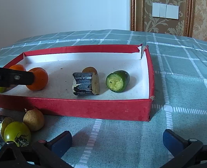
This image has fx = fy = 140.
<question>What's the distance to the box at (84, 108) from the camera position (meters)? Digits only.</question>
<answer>0.16</answer>
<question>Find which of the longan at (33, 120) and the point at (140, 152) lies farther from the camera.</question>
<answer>longan at (33, 120)</answer>
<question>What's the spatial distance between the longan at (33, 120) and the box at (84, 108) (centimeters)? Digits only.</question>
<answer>6</answer>
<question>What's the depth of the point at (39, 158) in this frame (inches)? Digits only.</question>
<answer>3</answer>
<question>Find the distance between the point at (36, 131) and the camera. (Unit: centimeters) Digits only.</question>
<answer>16</answer>
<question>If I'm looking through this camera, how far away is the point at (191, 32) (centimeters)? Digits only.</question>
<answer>81</answer>
